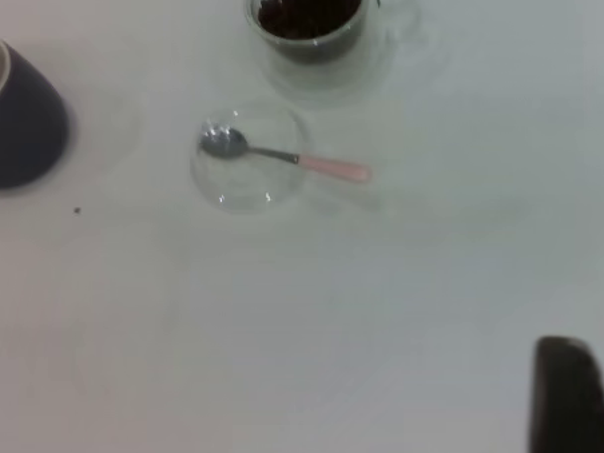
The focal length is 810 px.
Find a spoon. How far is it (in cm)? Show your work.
Pixel: (223, 143)
Opposite edges: (201, 138), (368, 167)
Apparent size = √((368 − 201)² + (167 − 138)²) = 169 px
Actual size ≈ 12.6 cm
Depth = focal length × actual size / apparent size = 810 × 12.6 / 169 = 60.4 cm
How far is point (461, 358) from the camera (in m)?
0.503
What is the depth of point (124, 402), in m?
0.509
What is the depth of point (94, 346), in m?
0.527
